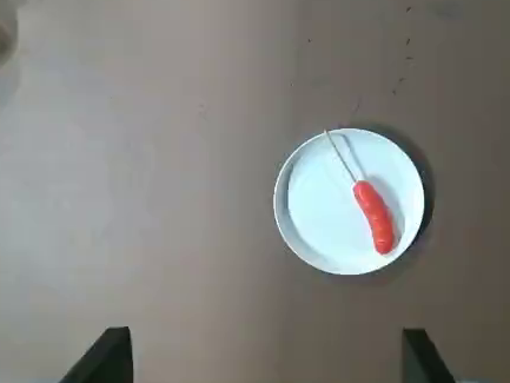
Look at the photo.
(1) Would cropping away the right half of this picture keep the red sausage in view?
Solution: No
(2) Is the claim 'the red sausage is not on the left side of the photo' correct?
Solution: Yes
